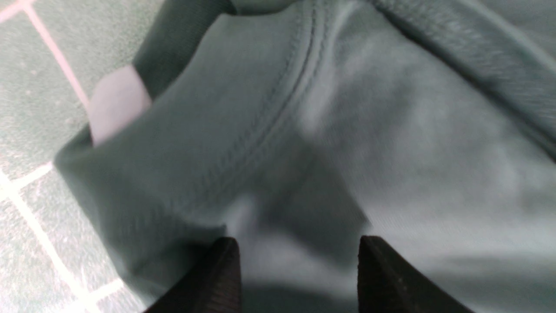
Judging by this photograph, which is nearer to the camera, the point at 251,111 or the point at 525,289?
the point at 251,111

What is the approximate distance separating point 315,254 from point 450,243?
0.147 ft

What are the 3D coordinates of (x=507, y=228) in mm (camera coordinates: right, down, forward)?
(72, 21, 130)

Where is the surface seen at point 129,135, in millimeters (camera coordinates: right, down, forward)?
(-44, -8, 110)

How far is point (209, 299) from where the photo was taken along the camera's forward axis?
82 mm

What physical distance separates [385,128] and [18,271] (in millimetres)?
139

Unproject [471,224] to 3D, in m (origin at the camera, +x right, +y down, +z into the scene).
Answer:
(0.060, 0.020, 0.129)

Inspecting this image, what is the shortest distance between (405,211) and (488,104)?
0.139 feet

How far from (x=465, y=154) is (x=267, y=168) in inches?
2.48

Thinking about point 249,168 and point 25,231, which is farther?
point 25,231

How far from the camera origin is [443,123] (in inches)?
4.85

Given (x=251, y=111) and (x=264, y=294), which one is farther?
(x=264, y=294)

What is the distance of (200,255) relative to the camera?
0.119 metres

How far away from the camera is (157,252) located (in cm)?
11.5

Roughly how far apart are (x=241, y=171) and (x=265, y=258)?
34mm

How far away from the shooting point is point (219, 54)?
4.32 inches

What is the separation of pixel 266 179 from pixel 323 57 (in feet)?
0.130

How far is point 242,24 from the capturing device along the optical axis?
0.113 metres

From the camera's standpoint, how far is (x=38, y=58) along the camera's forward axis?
12.9 centimetres

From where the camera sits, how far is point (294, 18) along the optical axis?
11.1cm

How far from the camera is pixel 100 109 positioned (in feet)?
0.376
